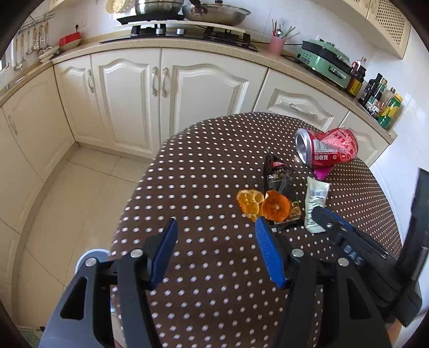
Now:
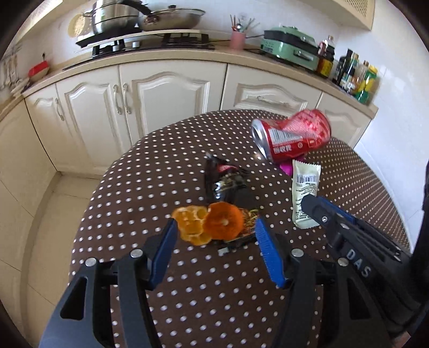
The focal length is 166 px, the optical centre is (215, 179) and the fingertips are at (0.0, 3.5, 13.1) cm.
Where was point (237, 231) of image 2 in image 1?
[284, 216]
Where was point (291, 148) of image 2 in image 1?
[328, 158]
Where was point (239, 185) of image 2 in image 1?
[287, 180]
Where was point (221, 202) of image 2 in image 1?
[274, 190]
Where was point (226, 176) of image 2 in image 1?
[280, 171]
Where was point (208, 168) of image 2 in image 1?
[266, 162]
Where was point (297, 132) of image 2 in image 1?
[332, 146]
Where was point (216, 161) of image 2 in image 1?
[271, 157]
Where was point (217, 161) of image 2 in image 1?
[272, 157]
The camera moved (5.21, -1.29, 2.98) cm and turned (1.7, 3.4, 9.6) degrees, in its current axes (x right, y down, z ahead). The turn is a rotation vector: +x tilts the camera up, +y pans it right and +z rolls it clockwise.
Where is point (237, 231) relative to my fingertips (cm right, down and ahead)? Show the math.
Same point in image 1: (284, 216)
Lens distortion: too large to triangulate
Estimated depth ≈ 13.8 cm
Right of the camera ≈ 1.8 cm
Down from the camera ≈ 4.6 cm
From the fingertips = (right, down, depth) − fingertips = (1.8, 4.6, 13.8) − (0.0, 3.5, 13.1) = (1.8, 1.1, 0.7) cm
Between the fingers? maybe
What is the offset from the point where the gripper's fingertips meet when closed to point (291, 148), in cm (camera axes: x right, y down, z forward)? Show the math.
Same point in image 1: (328, 158)
Lens distortion: too large to triangulate
Estimated depth ≈ 17.1 cm
Right of the camera ≈ 8.6 cm
Down from the camera ≈ -3.5 cm
From the fingertips = (right, down, depth) − fingertips = (8.6, -3.5, 17.1) − (0.0, 3.5, 13.1) = (8.6, -7.0, 4.0) cm
Between the fingers? no
